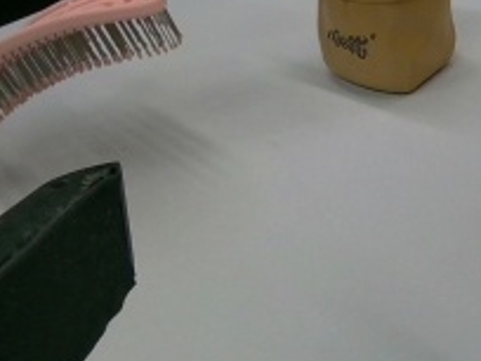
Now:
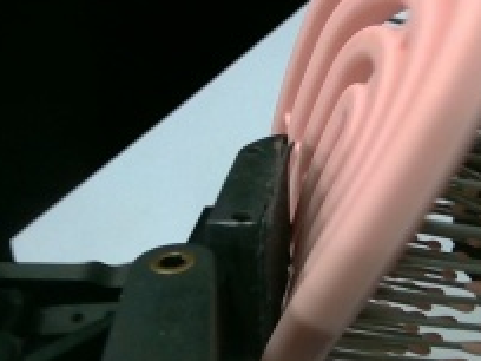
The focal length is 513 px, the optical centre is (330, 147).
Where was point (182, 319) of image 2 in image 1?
on the gripper
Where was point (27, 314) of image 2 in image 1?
out of view
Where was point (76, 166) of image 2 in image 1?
out of view
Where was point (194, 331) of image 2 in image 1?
on the gripper
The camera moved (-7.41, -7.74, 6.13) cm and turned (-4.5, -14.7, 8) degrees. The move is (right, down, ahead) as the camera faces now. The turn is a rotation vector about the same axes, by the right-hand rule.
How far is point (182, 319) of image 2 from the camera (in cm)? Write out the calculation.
Same point in image 1: it moves with the camera, so can't triangulate
Depth by eye ≈ 6.1 cm
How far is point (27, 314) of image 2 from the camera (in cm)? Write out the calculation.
Same point in image 1: out of view, so can't triangulate
Depth by eye ≈ 15.3 cm
